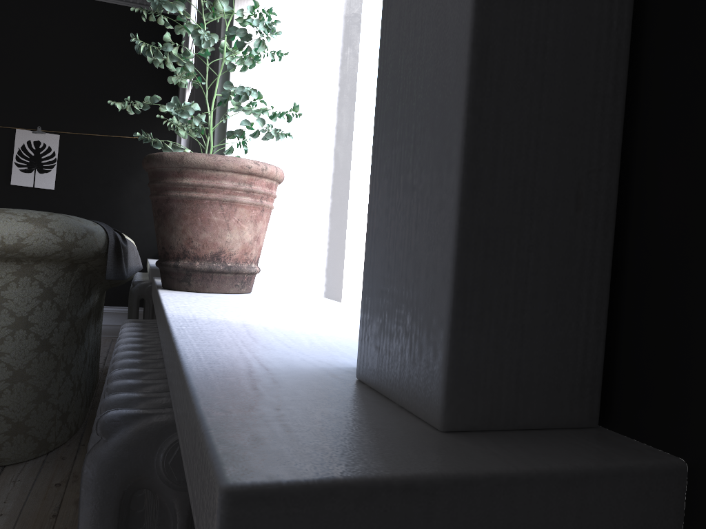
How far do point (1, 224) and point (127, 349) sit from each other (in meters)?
1.56

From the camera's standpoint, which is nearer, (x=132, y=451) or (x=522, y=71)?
(x=522, y=71)

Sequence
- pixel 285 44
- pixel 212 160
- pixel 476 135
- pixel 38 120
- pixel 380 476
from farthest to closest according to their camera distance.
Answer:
1. pixel 38 120
2. pixel 285 44
3. pixel 212 160
4. pixel 476 135
5. pixel 380 476

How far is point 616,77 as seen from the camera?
0.45 metres

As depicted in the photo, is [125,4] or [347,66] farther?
[125,4]

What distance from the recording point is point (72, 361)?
10.0 feet

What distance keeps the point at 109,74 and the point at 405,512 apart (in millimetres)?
7026

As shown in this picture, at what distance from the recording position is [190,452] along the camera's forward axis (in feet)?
1.45

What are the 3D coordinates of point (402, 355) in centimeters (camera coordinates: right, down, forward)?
(4, 6, 48)

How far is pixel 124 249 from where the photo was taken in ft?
9.99

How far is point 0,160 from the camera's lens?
6.16m

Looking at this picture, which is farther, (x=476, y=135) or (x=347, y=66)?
(x=347, y=66)

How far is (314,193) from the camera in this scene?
2119 mm

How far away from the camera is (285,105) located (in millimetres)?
2070

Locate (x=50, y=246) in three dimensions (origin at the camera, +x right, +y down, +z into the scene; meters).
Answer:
(-1.27, -0.13, 2.58)

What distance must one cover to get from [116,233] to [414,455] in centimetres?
297

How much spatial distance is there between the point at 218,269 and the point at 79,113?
5709 millimetres

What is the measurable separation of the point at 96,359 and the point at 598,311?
411 centimetres

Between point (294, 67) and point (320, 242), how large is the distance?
0.60m

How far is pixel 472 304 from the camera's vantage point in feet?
1.38

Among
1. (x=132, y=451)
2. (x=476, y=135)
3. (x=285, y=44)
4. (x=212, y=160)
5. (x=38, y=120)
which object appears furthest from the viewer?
(x=38, y=120)

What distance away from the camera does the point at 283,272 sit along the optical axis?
2.10 metres

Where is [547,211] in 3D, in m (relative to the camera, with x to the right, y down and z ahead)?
(0.14, -0.05, 0.44)
